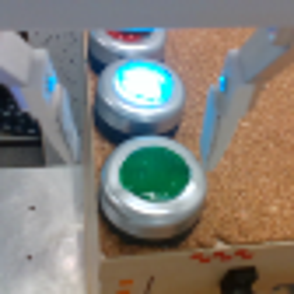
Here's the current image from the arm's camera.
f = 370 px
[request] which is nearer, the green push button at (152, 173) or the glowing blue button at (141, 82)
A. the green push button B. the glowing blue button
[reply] A
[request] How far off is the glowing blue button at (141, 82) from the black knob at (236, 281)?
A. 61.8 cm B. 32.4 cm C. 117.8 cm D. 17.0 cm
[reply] D
